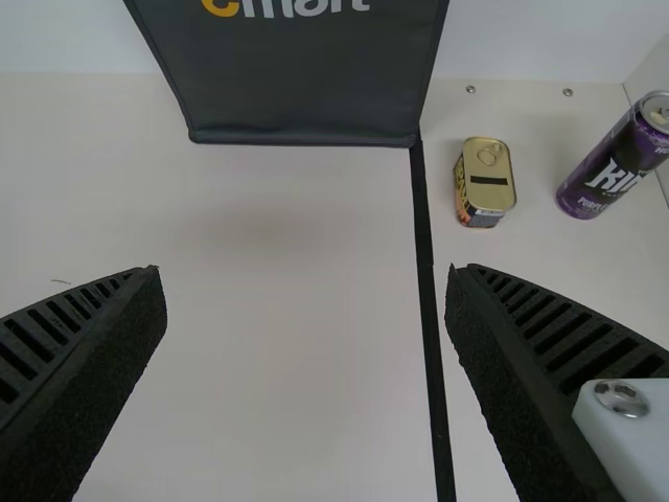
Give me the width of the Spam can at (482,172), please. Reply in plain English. To grasp the Spam can at (482,172), the gripper must open about 6.5 cm.
